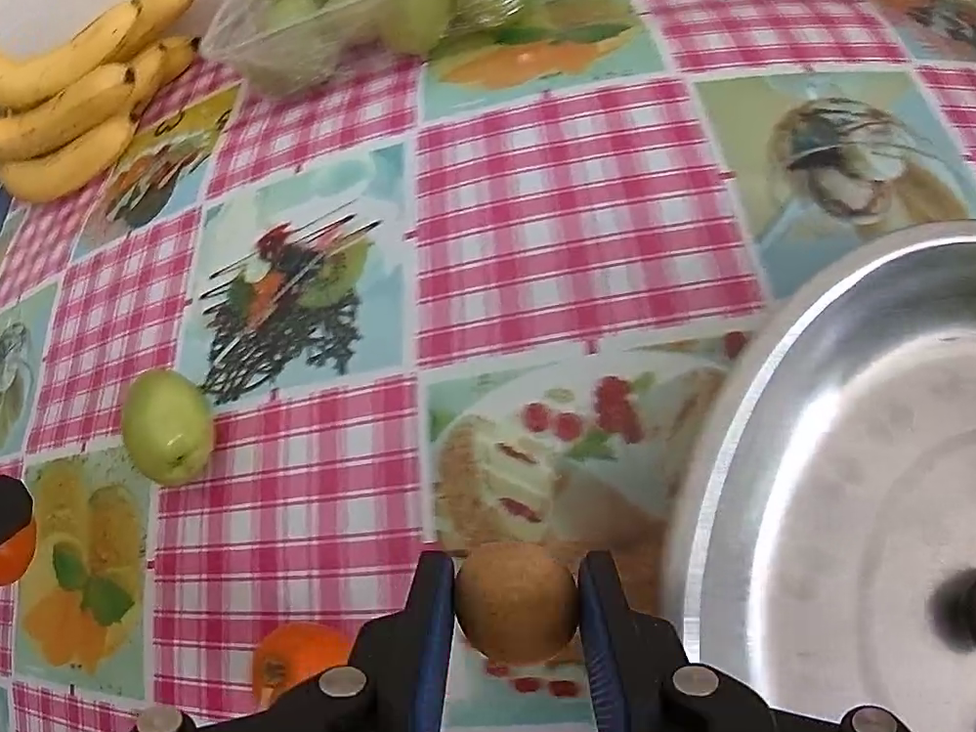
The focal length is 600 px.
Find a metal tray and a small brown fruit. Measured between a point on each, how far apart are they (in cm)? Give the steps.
Metal tray: pixel (867, 469), depth ≈ 16.0 cm
Small brown fruit: pixel (514, 597), depth ≈ 11.0 cm
Offset across the image ≈ 11.0 cm
Depth offset = 16.0 − 11.0 = 5.0 cm
Total distance = √(offset across the image² + depth offset²) = √(11.0² + 5.0²) = 12.1 cm
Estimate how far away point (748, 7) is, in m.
0.240
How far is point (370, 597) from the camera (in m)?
0.186
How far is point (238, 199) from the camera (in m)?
0.269
